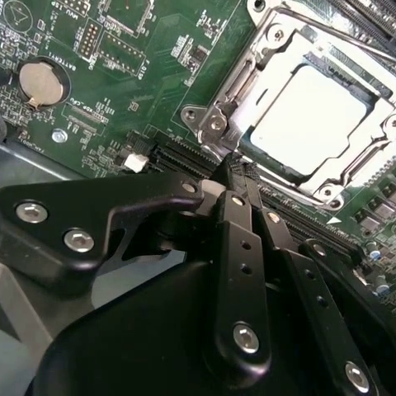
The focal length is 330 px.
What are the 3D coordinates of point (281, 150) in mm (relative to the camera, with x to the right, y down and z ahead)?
(41, -23, 158)

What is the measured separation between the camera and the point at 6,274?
69 millimetres

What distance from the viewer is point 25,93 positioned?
155mm

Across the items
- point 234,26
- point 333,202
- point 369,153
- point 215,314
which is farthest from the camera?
point 333,202

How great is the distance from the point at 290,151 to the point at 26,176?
0.13 metres

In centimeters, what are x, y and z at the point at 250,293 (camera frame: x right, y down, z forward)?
(1.2, 2.2, 7.4)

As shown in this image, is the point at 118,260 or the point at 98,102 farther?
the point at 98,102

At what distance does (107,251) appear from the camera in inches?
2.86

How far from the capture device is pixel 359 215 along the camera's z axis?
0.18m

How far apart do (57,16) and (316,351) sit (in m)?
0.16

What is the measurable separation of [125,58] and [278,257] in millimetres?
111

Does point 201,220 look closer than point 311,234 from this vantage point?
Yes

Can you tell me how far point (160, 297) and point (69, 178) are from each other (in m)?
0.13

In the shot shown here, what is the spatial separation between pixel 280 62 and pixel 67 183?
0.10 meters

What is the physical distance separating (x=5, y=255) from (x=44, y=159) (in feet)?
0.41

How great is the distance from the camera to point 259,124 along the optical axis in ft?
0.50

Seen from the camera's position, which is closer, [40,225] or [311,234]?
[40,225]

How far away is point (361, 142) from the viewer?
6.04 inches

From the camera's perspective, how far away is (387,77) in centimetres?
14.0

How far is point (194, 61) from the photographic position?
0.479 feet

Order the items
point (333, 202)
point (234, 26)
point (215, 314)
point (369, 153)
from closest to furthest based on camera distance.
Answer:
point (215, 314)
point (234, 26)
point (369, 153)
point (333, 202)

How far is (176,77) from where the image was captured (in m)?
0.15

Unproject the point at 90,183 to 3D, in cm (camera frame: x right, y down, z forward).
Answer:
(-2.9, -0.4, 8.9)
